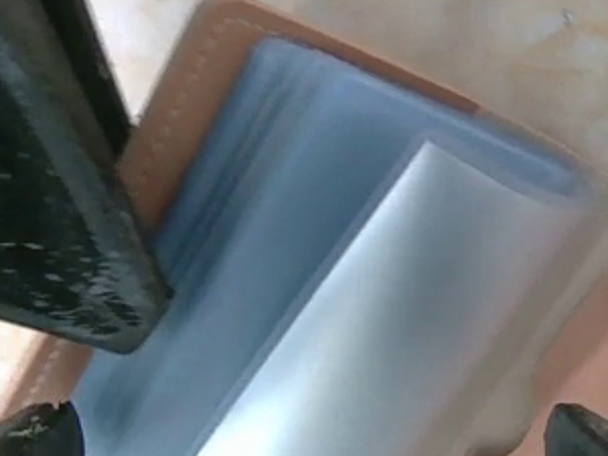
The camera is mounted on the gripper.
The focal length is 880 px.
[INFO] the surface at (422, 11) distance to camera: 0.18 m
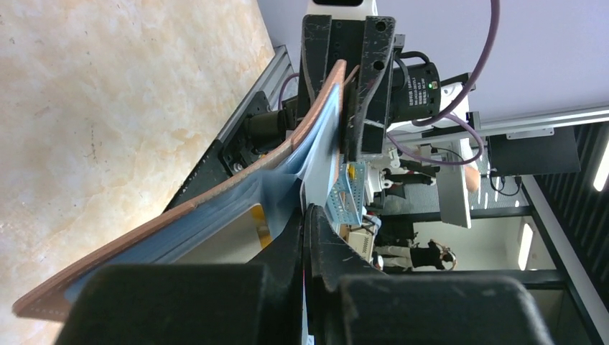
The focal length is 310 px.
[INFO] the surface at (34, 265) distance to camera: 0.21 m
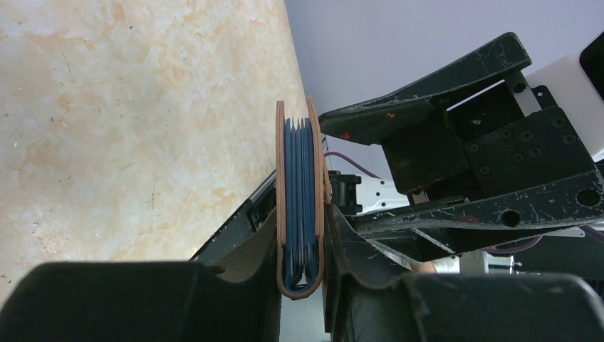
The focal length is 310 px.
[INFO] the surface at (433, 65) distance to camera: 0.66 m
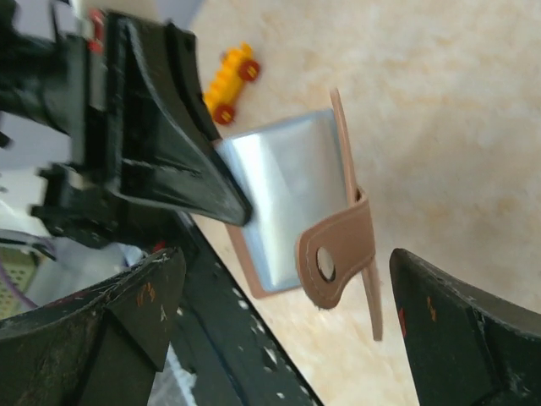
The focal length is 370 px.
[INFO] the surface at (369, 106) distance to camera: 0.34 m
